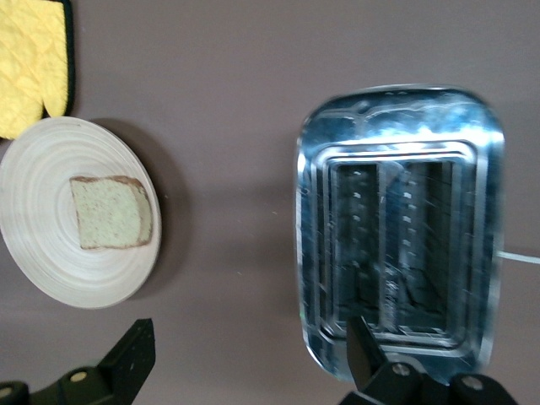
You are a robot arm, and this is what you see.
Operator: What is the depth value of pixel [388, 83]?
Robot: Roughly 40.2 cm from the viewpoint.
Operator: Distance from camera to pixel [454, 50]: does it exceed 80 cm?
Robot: No.
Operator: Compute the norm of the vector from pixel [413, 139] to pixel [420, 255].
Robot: Just about 16.1 cm.
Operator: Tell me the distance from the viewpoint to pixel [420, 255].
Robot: Estimated at 35.0 cm.
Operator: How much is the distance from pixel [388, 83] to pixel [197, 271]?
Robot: It comes to 38.1 cm.
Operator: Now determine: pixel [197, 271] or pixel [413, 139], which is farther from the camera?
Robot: Looks like pixel [197, 271].
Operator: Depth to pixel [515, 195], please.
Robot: Looks like 38.6 cm.
